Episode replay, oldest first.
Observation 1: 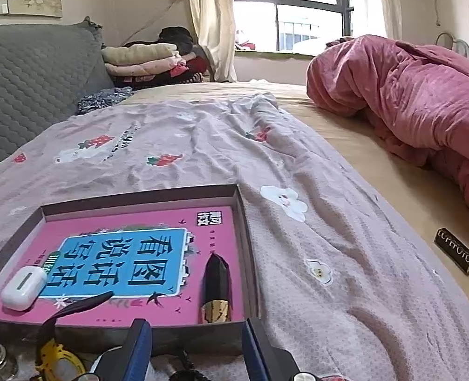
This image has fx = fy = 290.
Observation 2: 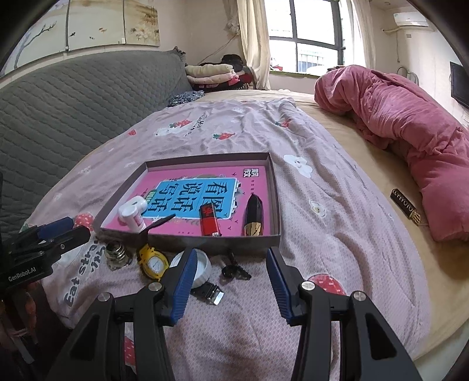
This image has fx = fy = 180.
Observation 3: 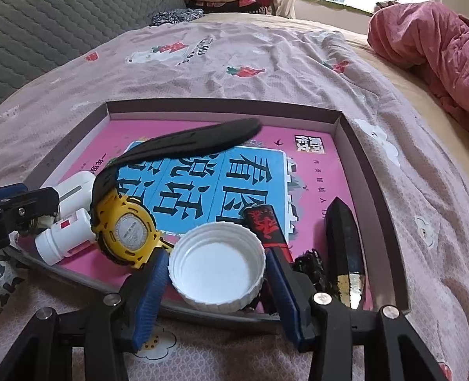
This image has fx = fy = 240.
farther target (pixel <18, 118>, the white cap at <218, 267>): Pixel <18, 118>
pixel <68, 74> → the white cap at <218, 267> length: 0.62 metres
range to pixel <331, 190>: 0.20 metres
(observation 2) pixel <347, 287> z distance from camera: 0.17 metres
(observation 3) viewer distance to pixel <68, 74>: 0.45 metres
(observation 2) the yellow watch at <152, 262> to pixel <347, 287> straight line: 0.25 metres
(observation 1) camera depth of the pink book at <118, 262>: 0.29 metres
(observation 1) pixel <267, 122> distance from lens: 0.69 metres
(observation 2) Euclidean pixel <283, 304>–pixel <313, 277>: 0.13 metres
